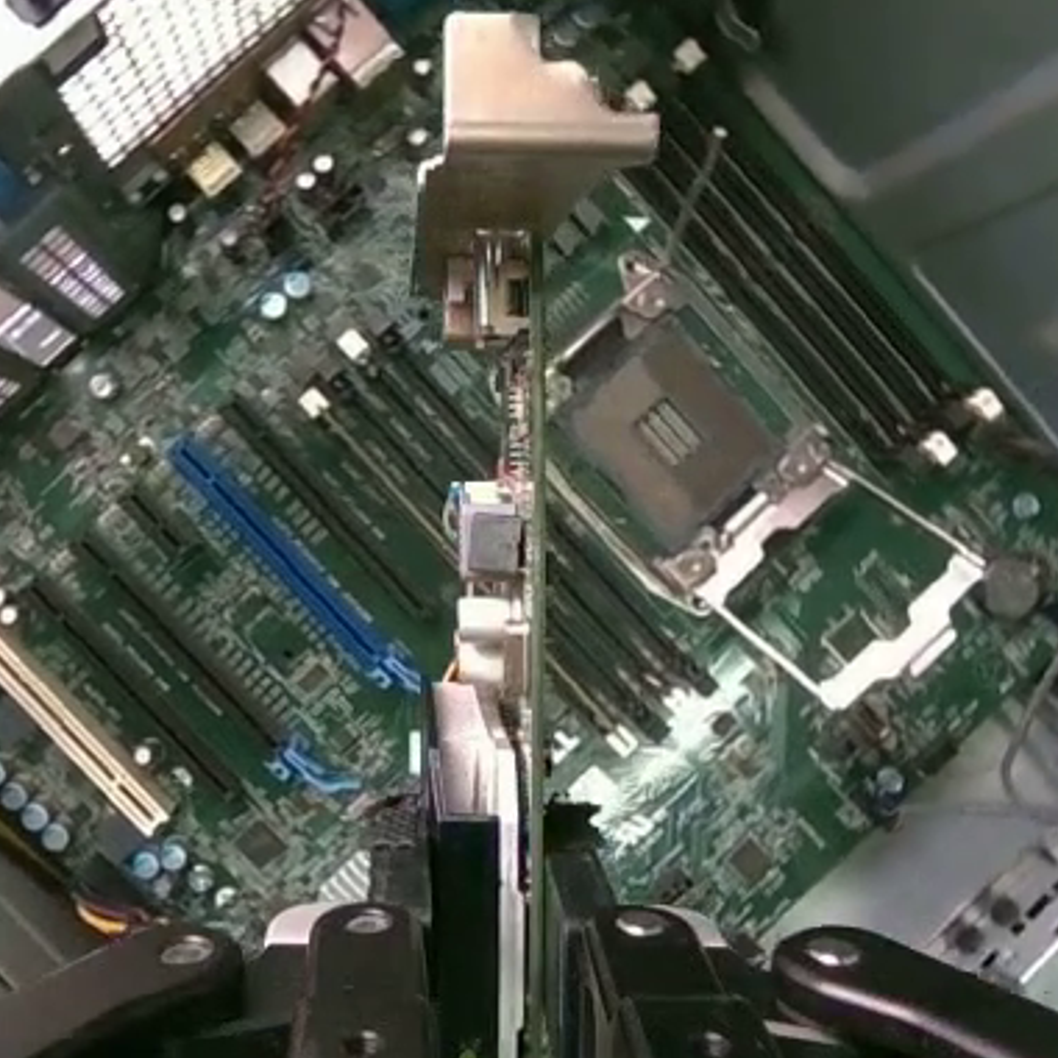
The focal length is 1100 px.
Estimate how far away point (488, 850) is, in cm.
13.7
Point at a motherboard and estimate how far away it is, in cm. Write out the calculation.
Location: (171, 599)
Endpoints: (121, 185), (806, 889)
Span in pixels = √((806 - 121)² + (889 - 185)²) = 982 px
Actual span ≈ 30.4 cm
Distance from the camera = focal length × actual span / span in pixels = 1100 × 30.4 / 982 = 34.1 cm
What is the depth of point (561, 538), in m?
0.345
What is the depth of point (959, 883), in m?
0.375
